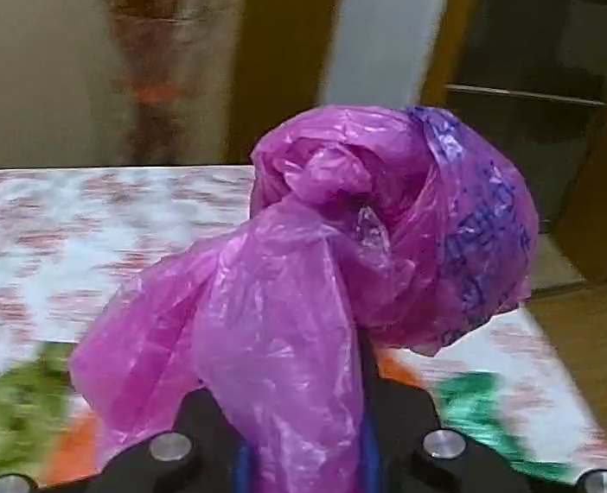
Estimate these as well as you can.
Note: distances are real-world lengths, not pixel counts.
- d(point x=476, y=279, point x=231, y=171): 42.2 centimeters.
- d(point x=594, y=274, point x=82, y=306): 181.6 centimeters.
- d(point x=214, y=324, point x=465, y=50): 138.2 centimeters.
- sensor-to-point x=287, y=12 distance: 79.9 centimeters.
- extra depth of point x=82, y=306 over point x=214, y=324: 25.2 centimeters.
